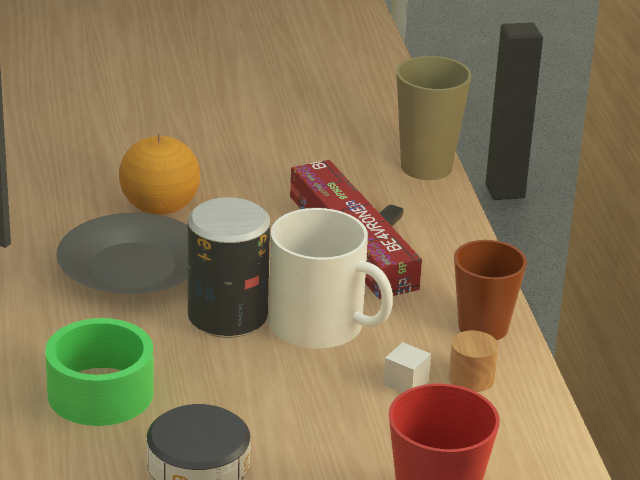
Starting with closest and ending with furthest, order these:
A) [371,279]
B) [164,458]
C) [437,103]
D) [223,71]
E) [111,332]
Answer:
[164,458]
[111,332]
[371,279]
[437,103]
[223,71]

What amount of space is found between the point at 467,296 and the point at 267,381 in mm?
199

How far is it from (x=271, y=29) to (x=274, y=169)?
337mm

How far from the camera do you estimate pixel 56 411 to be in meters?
1.606

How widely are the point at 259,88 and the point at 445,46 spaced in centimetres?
189.7

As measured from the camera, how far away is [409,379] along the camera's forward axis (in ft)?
5.376

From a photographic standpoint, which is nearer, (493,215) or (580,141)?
(493,215)

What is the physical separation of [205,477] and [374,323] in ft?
0.848

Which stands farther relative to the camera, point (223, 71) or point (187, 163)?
point (223, 71)

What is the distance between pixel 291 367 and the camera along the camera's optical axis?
1677mm

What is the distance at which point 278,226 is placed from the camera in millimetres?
1705

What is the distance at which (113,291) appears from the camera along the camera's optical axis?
68.32 inches

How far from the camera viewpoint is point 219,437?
1.531 m

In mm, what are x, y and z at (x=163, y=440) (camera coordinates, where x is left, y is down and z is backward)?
(127, 163, -1525)

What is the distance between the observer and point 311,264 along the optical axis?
165.5 centimetres

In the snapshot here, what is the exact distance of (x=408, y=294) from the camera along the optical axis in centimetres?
178.3

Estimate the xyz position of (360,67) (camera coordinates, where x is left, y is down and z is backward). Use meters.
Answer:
(-0.047, -0.201, -2.184)
